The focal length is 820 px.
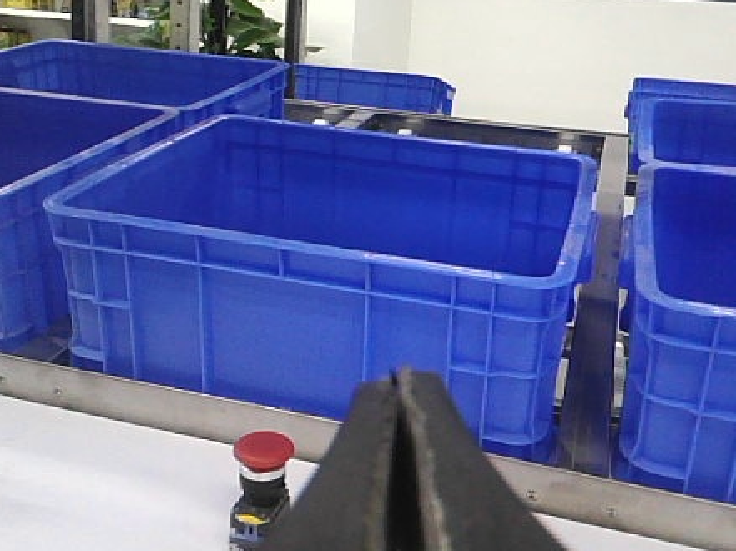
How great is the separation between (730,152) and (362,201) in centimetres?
51.1

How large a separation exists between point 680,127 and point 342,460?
108.9cm

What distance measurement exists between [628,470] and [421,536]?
56.5 centimetres

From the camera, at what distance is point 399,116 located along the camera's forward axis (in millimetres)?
1580

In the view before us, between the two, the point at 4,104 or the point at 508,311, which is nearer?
the point at 508,311

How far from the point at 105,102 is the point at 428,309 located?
0.565m

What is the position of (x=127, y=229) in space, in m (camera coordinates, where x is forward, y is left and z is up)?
(0.649, 0.188, 0.036)

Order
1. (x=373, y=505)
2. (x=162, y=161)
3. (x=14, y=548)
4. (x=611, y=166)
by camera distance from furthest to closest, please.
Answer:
(x=611, y=166)
(x=162, y=161)
(x=14, y=548)
(x=373, y=505)

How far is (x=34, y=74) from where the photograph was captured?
1.307 m

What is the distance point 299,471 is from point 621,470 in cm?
24.1

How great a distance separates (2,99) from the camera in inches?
39.89

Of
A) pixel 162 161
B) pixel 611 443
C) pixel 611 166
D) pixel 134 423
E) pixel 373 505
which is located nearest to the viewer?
pixel 373 505

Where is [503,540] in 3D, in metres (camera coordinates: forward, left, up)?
(0.075, -0.012, -0.023)

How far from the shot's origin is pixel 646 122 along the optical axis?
0.997m

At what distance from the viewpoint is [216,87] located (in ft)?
4.152

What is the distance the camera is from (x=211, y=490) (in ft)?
2.043

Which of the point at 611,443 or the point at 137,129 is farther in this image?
the point at 137,129

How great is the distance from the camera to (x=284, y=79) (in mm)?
1214

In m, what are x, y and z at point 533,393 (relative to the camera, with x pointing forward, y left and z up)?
(0.602, -0.120, -0.085)

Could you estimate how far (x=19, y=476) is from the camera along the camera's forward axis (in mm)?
626

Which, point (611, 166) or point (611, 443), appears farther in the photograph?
point (611, 166)

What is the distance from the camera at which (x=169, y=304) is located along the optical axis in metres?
0.672

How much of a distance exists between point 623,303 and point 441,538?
2.674ft
